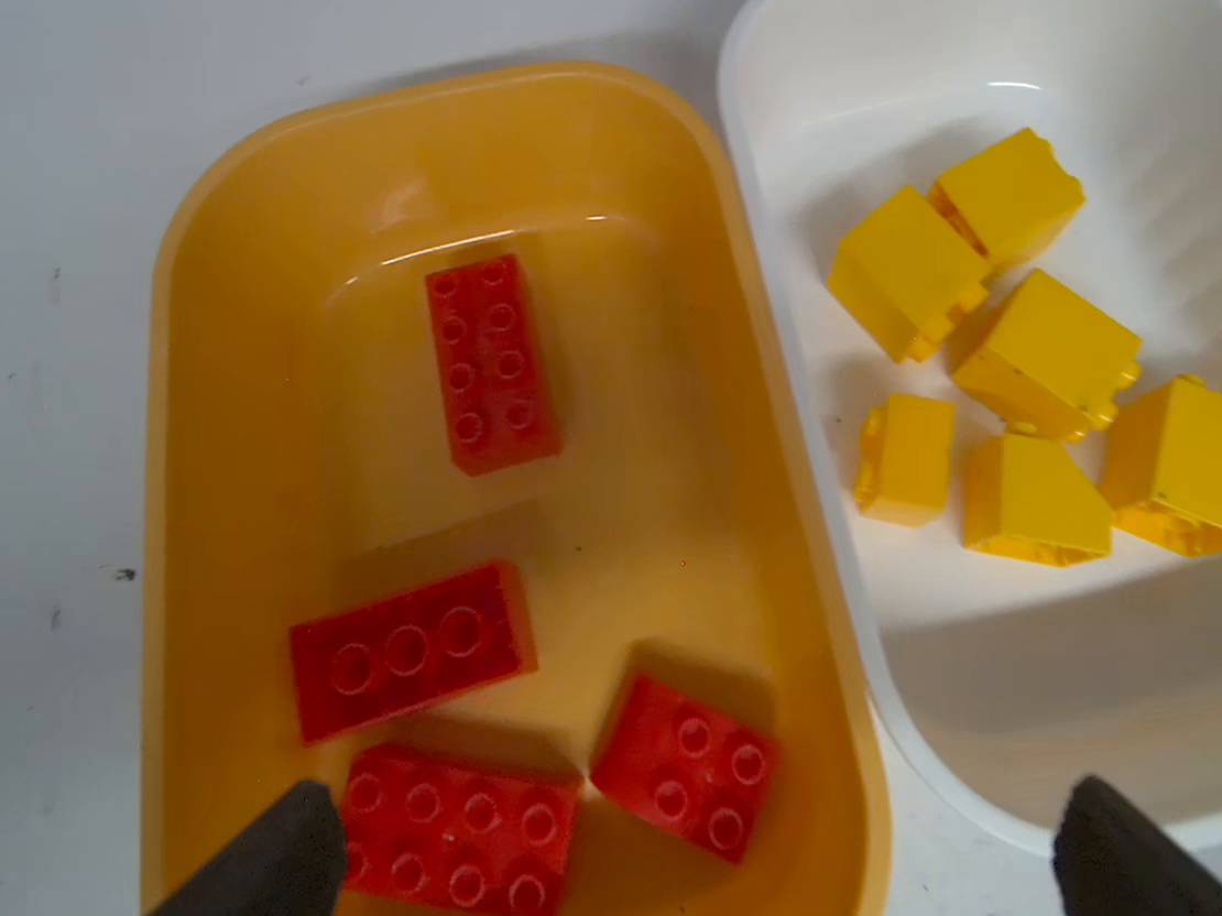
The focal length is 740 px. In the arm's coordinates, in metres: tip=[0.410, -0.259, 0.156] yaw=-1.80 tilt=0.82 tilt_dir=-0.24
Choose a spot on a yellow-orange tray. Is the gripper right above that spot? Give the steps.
Yellow-orange tray: pixel (442, 89)
Going straight down, the gripper lands at: (687, 742)
Offset right in the picture ≈ -0.074 m
Offset up in the picture ≈ 0.174 m
Picture right, in the arm's axes = (cos(yaw), sin(yaw)) = (cos(-1.80), sin(-1.80)) = (-0.227, -0.974)
Picture up, in the arm's axes = (-sin(yaw), cos(yaw)) = (0.974, -0.227)
Move = offset right × picture right + offset up × picture up = -0.074 × (-0.227, -0.974) + 0.174 × (0.974, -0.227) = (0.186, 0.033) m
Goal = tip + move = (0.410, -0.259) + (0.186, 0.033) = (0.596, -0.226) m
Distance to move = √(0.186² + 0.033²) = 0.189 m
Lined up (within 0.02 m)? 0.189 ≥ 0.02, so no
